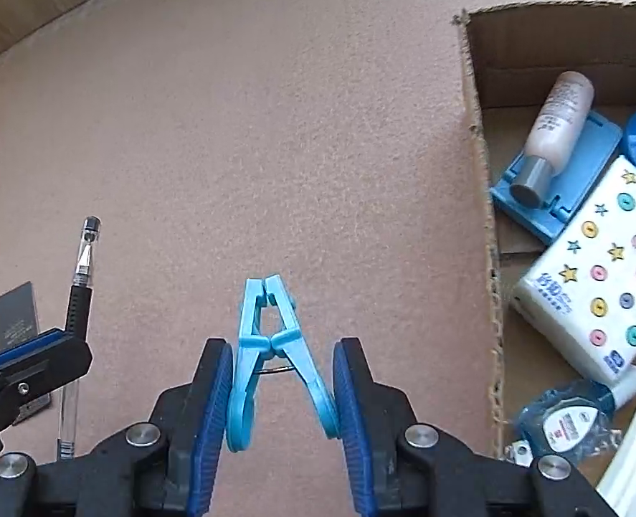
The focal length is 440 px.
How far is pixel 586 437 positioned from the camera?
0.127 meters

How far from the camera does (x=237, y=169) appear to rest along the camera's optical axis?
0.775 feet

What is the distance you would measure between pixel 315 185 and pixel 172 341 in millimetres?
107

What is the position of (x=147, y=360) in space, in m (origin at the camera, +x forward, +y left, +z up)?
(0.213, 0.087, -0.054)

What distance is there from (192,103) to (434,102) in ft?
0.499

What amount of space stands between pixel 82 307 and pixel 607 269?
21.1 centimetres

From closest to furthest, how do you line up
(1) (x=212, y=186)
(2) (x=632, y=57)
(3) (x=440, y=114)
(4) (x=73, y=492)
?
1. (4) (x=73, y=492)
2. (2) (x=632, y=57)
3. (3) (x=440, y=114)
4. (1) (x=212, y=186)

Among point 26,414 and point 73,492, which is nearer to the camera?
point 73,492

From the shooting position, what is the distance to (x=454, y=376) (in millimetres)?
171

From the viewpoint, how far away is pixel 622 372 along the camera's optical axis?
0.416 ft

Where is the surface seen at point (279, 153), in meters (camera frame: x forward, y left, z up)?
(0.232, 0.020, 0.056)

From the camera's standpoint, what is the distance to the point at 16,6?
0.374 metres

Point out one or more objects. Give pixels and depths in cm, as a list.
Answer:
- tissue pack (602, 285): 13.3 cm
- small bottle (556, 127): 15.9 cm
- light blue clothespin (269, 350): 11.4 cm
- cardboard box (480, 171): 13.0 cm

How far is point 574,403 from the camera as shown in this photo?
0.441 feet

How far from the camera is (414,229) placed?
19.7cm

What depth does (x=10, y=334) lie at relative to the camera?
249 mm

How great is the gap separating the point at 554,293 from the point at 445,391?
6.0cm

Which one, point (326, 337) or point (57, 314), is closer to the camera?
point (326, 337)
